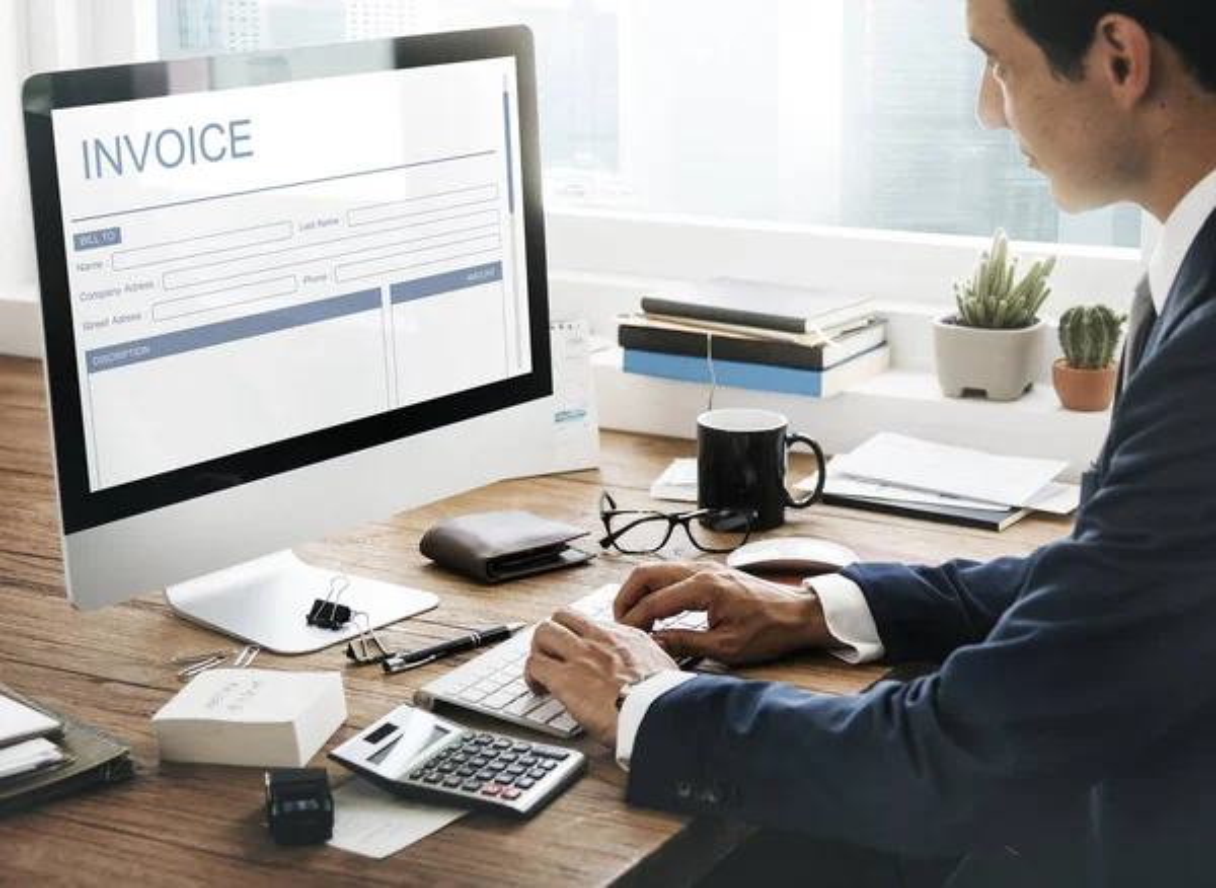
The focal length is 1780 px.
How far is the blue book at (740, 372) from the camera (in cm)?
225.6
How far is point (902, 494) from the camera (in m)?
2.033
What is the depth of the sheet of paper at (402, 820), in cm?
126.6
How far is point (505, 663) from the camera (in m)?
1.465
